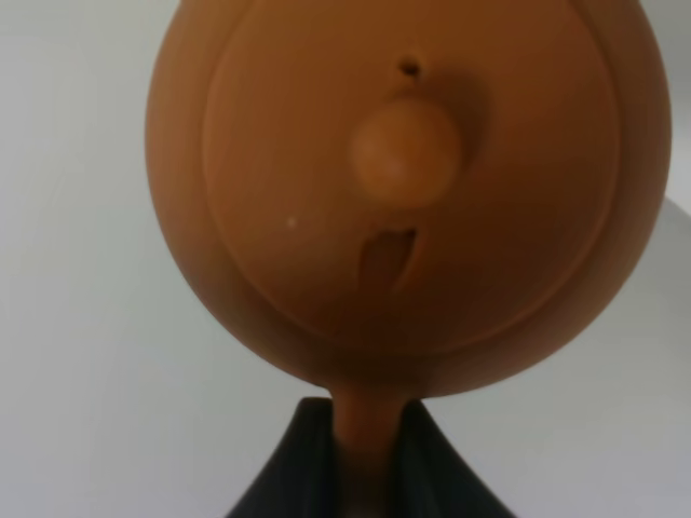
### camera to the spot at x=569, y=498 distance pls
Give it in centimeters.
30.9 centimeters.

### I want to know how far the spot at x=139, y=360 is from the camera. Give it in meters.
0.279 meters.

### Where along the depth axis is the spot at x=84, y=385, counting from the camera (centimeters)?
28.1 centimeters.

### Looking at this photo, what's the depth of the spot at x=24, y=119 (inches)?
9.0 inches.

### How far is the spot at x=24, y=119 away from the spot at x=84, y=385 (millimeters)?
115 millimeters.

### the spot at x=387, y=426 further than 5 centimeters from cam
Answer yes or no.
Yes.

